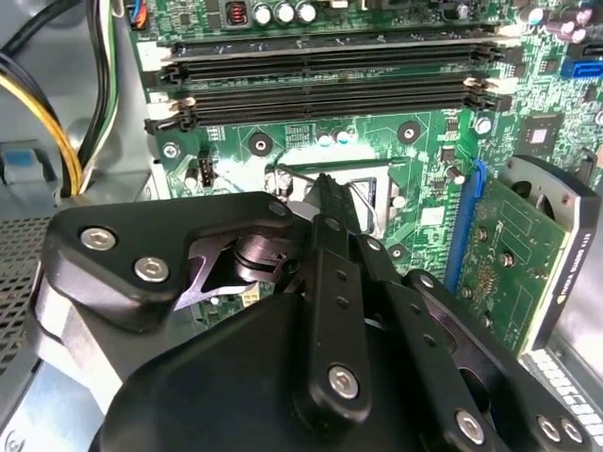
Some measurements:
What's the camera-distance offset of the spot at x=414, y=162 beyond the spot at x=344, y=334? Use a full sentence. The depth gap between the spot at x=344, y=334 and the farther spot at x=414, y=162 is 0.123 metres.
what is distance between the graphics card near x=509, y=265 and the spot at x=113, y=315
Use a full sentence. Measured in 3D, the distance from the graphics card near x=509, y=265 to the spot at x=113, y=315 is 0.171 metres.
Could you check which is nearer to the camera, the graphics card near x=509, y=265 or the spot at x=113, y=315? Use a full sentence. Comparing the graphics card near x=509, y=265 with the spot at x=113, y=315, the nearer to the camera is the spot at x=113, y=315.
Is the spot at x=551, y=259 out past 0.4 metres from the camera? no
